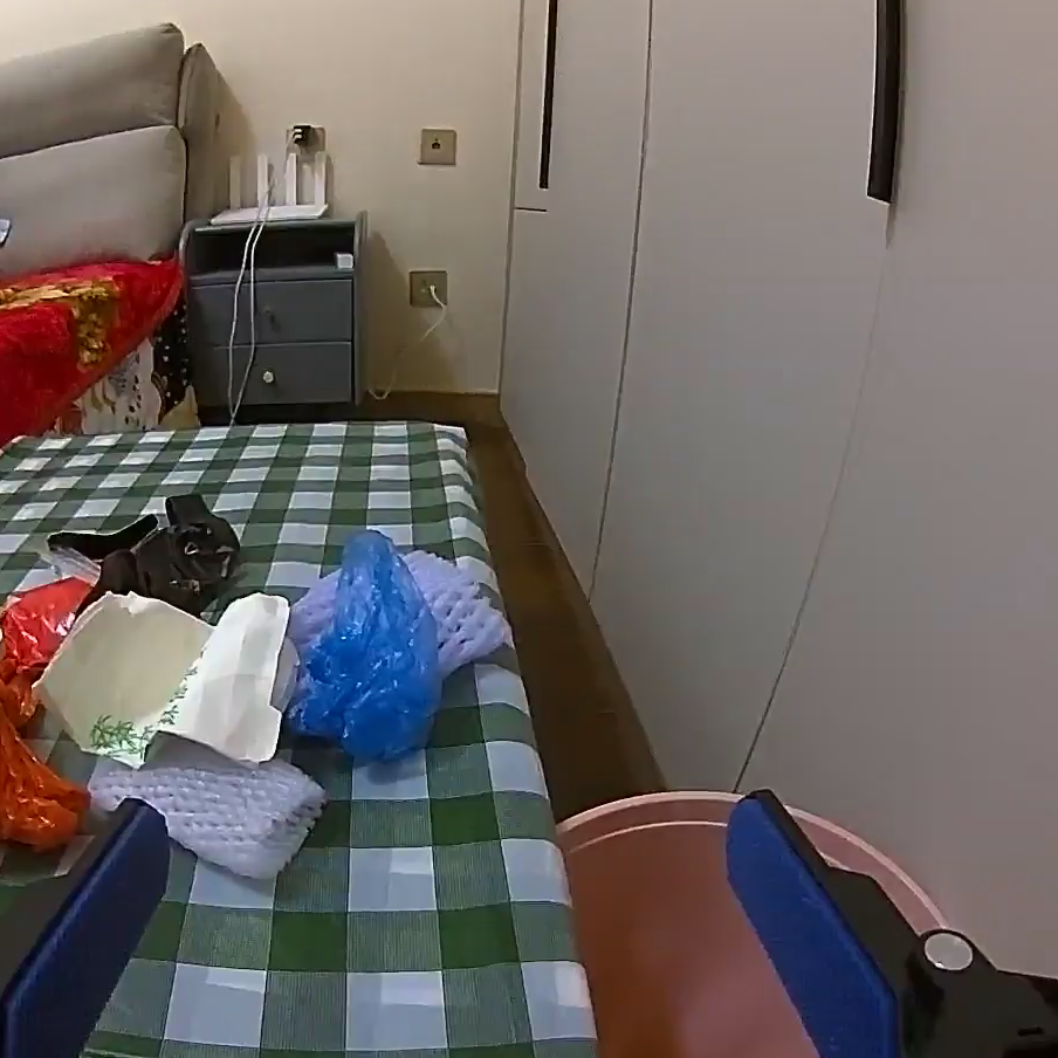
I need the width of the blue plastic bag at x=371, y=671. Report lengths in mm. Roughly 52 millimetres.
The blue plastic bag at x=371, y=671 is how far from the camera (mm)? Roughly 303 millimetres.
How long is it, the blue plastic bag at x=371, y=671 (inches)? Roughly 3.2 inches.
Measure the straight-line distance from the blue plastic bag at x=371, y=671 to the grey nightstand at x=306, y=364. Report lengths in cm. Roughly 112.1 centimetres.
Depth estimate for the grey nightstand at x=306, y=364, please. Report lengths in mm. Roughly 1283 millimetres.
